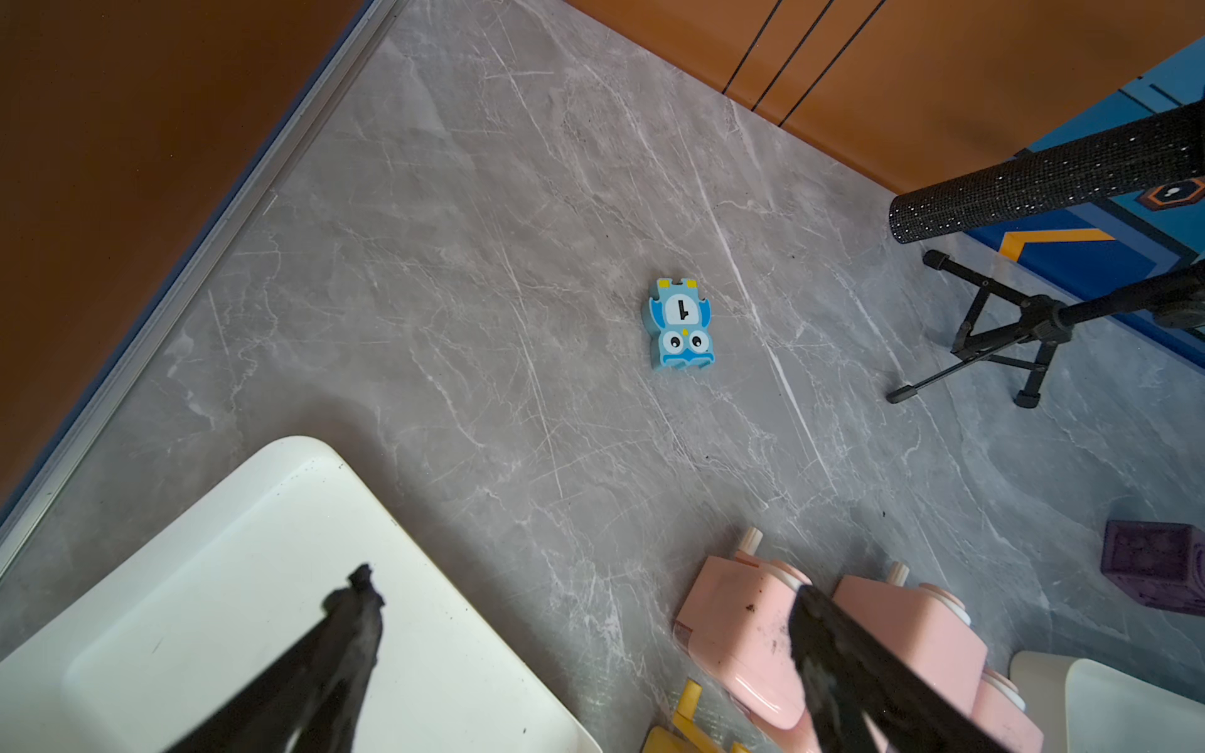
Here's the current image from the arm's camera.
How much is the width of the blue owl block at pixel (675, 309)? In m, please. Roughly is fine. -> 0.05 meters
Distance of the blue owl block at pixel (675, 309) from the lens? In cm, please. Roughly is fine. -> 34 centimeters
